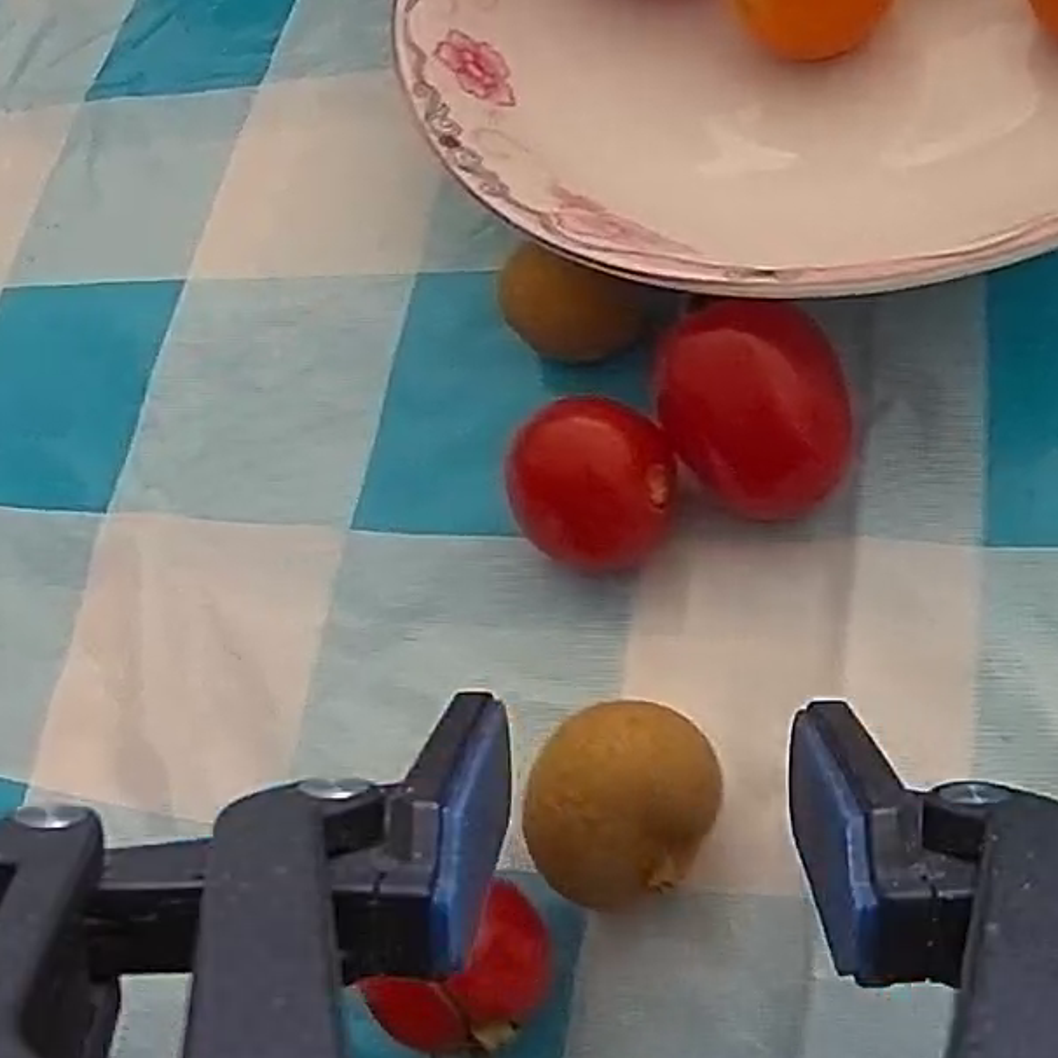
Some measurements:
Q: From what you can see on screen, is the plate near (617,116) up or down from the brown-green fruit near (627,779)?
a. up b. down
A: a
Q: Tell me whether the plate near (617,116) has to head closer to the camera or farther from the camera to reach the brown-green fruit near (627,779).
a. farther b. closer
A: b
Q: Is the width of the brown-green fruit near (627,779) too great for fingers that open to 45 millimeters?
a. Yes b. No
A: b
